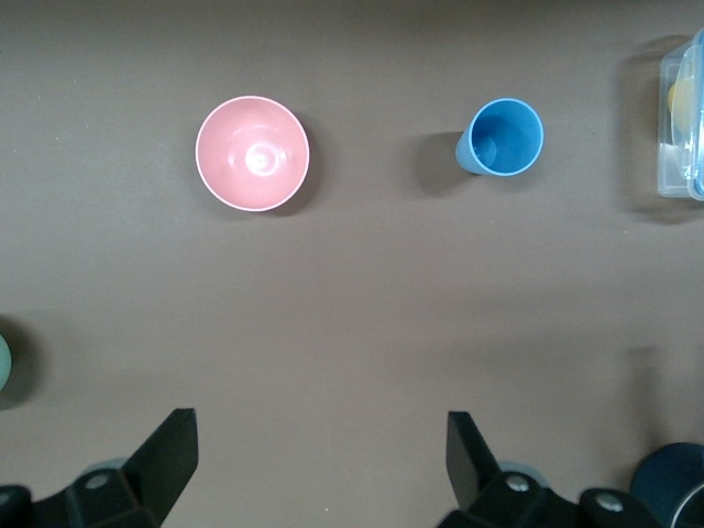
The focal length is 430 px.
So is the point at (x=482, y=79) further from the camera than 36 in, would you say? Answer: nope
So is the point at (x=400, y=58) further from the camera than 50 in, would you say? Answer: nope
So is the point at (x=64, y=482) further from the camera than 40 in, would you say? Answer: nope
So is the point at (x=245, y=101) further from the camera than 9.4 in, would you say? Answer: yep
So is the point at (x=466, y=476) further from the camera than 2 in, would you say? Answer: yep
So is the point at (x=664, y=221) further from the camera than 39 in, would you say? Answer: nope
